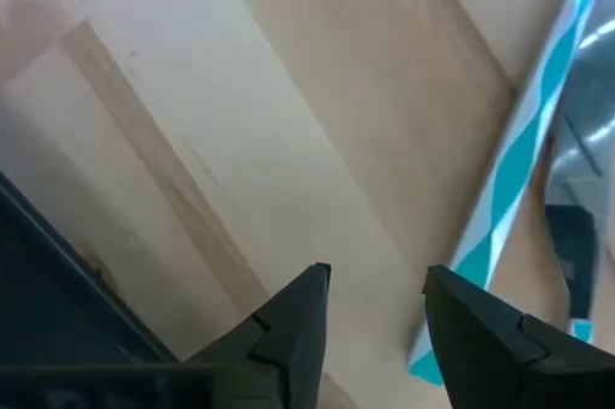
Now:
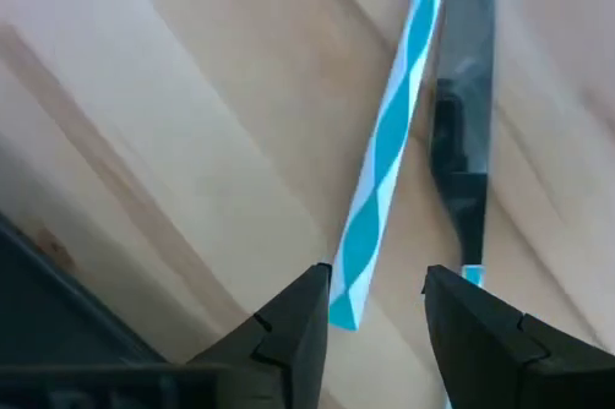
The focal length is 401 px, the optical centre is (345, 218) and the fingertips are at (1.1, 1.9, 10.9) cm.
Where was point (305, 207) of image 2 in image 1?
[400, 252]
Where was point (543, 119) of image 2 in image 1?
out of view
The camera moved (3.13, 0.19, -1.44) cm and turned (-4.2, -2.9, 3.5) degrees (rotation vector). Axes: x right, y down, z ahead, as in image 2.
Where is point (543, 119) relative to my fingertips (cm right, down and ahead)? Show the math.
Same point in image 1: out of view, so can't triangulate
Depth by eye ≈ 11.9 cm
Right of the camera = (x − centre x) × depth / focal length = (543 − 345) × 11.9 / 401 = 5.9 cm
Down from the camera = (y − centre y) × depth / focal length = (119 − 218) × 11.9 / 401 = -2.9 cm
Offset = (right, down, depth) − fingertips = (5.9, -2.9, 11.9) − (1.1, 1.9, 10.9) = (4.8, -4.8, 1.0) cm
Would the fingertips close on that exact spot? no
